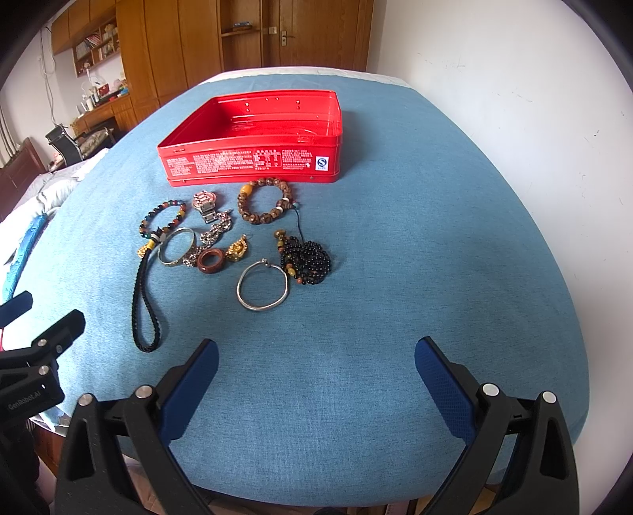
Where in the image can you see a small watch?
[204,204]

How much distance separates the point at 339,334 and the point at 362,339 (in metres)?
0.02

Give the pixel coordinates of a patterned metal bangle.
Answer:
(176, 247)

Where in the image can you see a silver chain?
(216,234)

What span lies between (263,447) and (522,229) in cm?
43.6

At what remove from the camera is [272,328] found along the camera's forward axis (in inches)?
7.26

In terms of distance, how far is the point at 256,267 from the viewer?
217 millimetres

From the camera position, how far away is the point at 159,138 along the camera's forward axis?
1.323 ft

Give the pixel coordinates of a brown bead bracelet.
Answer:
(265, 201)

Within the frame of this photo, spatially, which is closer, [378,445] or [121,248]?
[378,445]

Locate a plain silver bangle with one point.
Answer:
(262, 285)

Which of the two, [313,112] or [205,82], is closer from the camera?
[313,112]

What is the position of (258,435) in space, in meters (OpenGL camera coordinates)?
(-0.040, -0.114, -0.137)

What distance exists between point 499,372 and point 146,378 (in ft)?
1.01

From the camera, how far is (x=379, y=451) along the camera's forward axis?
0.433 ft

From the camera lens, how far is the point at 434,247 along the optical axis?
0.792ft

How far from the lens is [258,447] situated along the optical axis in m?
0.13

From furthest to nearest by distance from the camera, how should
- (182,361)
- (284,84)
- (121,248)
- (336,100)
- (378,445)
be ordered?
(284,84) > (336,100) > (121,248) > (182,361) > (378,445)

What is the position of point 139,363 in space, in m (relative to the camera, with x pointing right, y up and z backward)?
(-0.150, -0.078, -0.156)

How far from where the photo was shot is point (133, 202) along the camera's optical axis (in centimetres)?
27.4

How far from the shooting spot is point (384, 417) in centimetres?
14.7

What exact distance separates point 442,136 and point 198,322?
1.936ft

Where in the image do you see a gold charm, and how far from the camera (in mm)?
(237, 250), 222 mm
